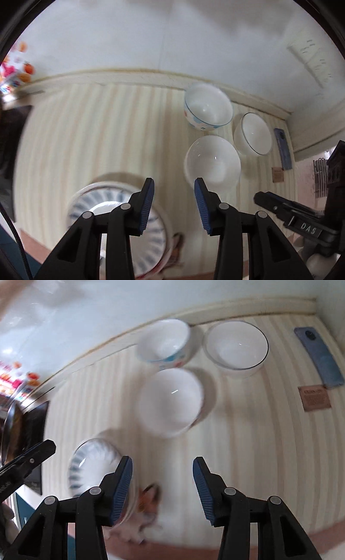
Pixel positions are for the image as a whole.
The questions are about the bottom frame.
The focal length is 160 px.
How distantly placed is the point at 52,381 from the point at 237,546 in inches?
28.13

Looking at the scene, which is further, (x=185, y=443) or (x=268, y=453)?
(x=185, y=443)

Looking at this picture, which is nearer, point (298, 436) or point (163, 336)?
point (298, 436)

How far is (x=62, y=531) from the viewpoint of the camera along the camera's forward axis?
48 millimetres

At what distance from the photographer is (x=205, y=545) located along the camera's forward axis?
21.8cm

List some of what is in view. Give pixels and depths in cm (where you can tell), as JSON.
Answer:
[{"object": "plain white bowl", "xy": [170, 401], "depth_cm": 31.4}, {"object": "small brown card", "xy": [314, 398]}, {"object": "dark-rimmed white bowl", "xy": [236, 347], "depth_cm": 29.1}, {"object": "phone", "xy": [320, 355]}]

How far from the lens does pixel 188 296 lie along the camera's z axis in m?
0.268

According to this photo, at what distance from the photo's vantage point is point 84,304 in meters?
0.245

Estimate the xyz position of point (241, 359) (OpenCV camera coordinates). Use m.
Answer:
(0.140, -0.119, 0.281)

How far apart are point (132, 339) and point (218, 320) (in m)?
0.226

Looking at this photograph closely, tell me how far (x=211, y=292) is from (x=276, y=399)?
0.257 m

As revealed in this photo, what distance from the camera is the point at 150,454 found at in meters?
0.302

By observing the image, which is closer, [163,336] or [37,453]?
[37,453]

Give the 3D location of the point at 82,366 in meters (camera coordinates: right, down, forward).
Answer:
(-0.297, -0.180, 0.450)

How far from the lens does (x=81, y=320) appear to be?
287 mm

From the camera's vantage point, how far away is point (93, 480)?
1.048ft

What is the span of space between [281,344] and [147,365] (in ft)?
1.037

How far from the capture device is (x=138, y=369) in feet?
1.206
